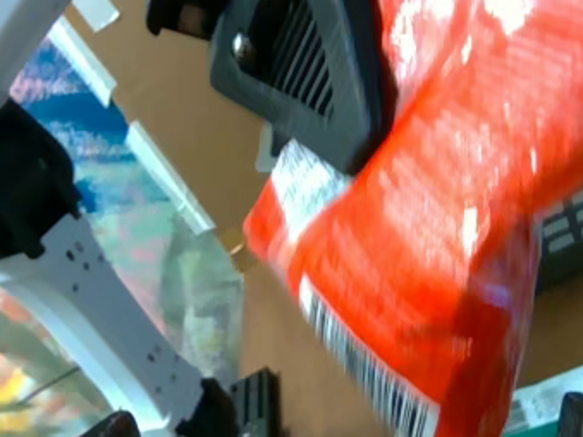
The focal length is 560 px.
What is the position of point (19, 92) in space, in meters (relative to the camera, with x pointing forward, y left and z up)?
(0.958, 0.442, 0.206)

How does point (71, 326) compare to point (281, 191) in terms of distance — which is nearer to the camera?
point (281, 191)

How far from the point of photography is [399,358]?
9.9cm

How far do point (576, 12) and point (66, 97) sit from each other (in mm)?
984

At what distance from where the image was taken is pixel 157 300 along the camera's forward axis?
1.119 meters

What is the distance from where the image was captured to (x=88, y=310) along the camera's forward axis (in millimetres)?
409

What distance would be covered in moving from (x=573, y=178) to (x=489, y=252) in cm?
1.7

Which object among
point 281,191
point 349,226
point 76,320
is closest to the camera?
point 349,226

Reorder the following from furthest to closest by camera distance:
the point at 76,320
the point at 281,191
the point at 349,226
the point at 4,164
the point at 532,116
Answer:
the point at 76,320 → the point at 4,164 → the point at 281,191 → the point at 349,226 → the point at 532,116

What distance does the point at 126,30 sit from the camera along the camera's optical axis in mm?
893

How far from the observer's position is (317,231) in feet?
0.411

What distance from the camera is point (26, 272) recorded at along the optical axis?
1.269 ft

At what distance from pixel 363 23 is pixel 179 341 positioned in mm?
1094

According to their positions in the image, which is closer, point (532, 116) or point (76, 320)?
point (532, 116)

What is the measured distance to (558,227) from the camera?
0.551m

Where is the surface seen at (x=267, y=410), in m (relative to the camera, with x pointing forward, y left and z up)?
(0.661, 0.028, -0.229)

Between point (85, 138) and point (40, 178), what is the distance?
2.100 ft

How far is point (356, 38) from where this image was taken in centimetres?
12.5

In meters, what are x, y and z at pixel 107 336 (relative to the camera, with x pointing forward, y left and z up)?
(0.419, 0.135, -0.087)

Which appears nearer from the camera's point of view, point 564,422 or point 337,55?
point 564,422

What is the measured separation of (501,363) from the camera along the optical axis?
0.311 ft

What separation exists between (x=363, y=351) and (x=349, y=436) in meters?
0.520
